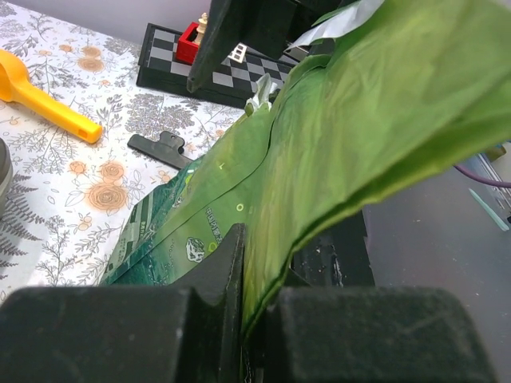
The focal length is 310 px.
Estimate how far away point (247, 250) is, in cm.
10.7
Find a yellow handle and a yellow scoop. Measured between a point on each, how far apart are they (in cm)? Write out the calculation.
Yellow handle: at (30, 96), depth: about 38.7 cm
Yellow scoop: at (17, 88), depth: about 38.5 cm
Offset across the image: about 1.8 cm
Depth offset = 38.7 - 38.5 = 0.2 cm
Distance = sqrt(offset across the image^2 + depth offset^2) = sqrt(1.8^2 + 0.2^2) = 1.8 cm
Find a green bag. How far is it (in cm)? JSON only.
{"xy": [370, 119], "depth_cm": 7.4}
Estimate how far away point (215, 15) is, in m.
0.21
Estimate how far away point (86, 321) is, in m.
0.03
